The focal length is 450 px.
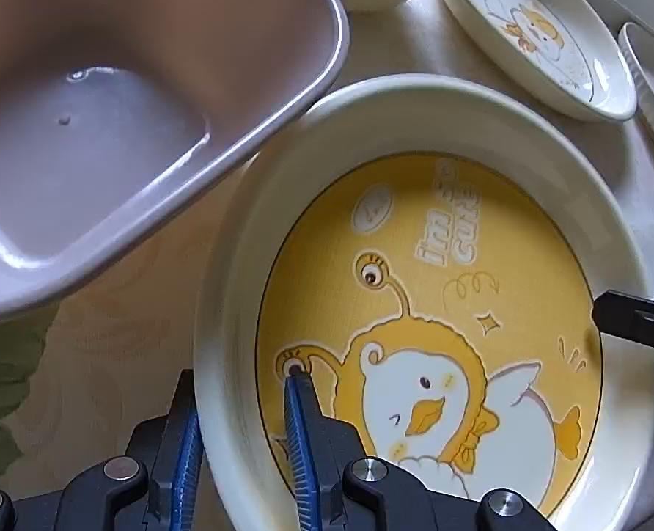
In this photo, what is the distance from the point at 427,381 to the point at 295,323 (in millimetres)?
53

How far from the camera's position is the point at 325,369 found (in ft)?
0.470

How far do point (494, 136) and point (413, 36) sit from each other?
99mm

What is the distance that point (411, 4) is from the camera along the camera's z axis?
0.248 meters

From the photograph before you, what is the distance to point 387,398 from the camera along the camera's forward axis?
148 mm

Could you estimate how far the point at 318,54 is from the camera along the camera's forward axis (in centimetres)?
12.7

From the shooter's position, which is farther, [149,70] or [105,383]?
[149,70]

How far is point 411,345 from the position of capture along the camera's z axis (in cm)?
15.8

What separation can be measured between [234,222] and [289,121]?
0.110 ft

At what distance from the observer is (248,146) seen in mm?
98

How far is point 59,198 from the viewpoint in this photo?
14.2 centimetres

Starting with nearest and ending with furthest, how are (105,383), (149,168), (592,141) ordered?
(105,383)
(149,168)
(592,141)

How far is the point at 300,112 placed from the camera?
0.354ft

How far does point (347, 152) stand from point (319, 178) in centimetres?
1.6

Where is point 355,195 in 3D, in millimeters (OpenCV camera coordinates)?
(11, -26, 167)

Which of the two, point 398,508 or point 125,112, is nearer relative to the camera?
point 398,508

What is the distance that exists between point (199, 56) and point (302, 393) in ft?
0.459

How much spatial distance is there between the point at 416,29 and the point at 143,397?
0.241 m

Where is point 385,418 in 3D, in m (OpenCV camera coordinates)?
(0.021, 0.051, 0.145)

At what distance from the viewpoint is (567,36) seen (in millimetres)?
314

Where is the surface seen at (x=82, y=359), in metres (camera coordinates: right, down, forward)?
(-0.081, 0.032, 0.132)

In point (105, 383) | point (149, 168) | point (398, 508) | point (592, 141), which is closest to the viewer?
point (398, 508)

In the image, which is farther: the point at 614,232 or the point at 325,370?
the point at 614,232
